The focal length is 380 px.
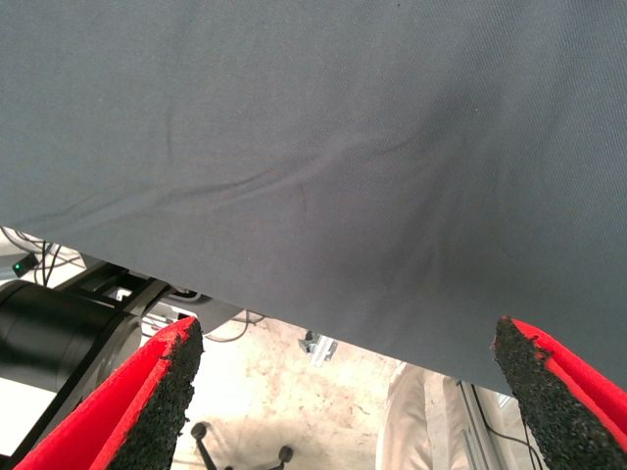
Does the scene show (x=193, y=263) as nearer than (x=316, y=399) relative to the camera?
Yes

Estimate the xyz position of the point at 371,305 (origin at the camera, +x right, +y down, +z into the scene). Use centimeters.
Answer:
(3.5, 4.0, 23.7)

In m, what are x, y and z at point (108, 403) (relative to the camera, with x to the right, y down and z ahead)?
(-0.036, 0.028, 0.065)

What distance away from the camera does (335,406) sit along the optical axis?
5.269 feet

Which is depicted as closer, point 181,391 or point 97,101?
point 181,391

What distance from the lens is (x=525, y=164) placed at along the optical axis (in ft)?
0.62

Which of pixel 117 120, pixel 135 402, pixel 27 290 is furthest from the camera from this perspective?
pixel 27 290

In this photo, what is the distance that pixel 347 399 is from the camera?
1578 mm

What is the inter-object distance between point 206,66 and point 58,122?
0.09 metres

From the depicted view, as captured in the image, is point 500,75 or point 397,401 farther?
point 397,401

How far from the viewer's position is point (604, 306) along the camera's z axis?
8.77 inches

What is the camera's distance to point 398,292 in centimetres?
23.0

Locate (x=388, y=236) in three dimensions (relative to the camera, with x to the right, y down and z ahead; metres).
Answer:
(0.041, -0.003, 0.214)

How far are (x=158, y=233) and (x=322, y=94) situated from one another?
125 mm

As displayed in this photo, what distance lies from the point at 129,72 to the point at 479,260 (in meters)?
0.21

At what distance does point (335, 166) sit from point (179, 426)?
0.482 ft

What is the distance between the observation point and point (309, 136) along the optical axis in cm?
19.1

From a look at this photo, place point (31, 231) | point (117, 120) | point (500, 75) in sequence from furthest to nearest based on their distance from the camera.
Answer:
point (31, 231) > point (117, 120) > point (500, 75)

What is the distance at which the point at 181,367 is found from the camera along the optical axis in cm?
8.2

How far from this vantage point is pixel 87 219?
0.22m

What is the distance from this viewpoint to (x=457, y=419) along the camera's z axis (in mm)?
1066

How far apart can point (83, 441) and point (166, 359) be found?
20 mm

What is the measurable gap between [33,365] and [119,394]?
20.15 inches
